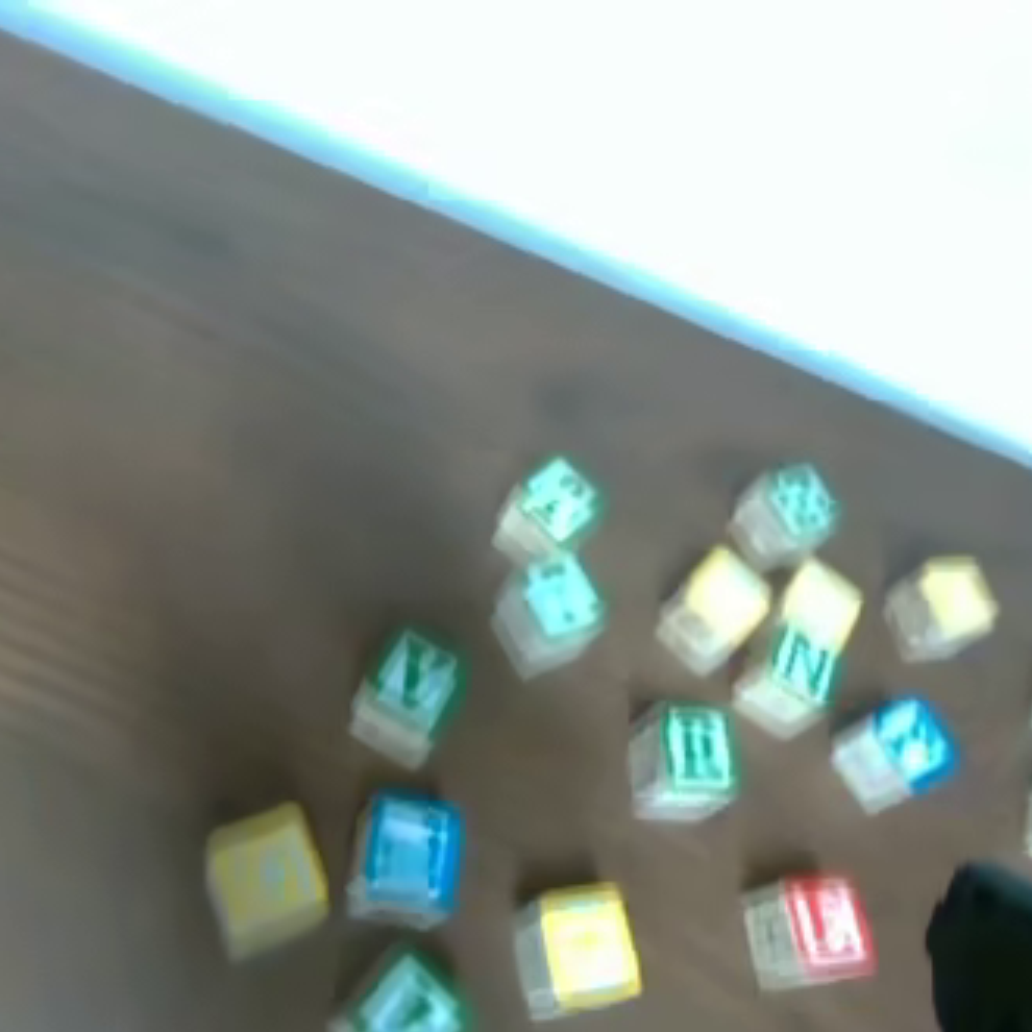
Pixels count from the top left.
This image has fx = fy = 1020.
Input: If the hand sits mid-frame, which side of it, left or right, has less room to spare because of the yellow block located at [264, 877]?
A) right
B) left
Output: B)
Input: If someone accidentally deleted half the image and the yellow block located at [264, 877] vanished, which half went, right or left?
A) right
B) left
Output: B)
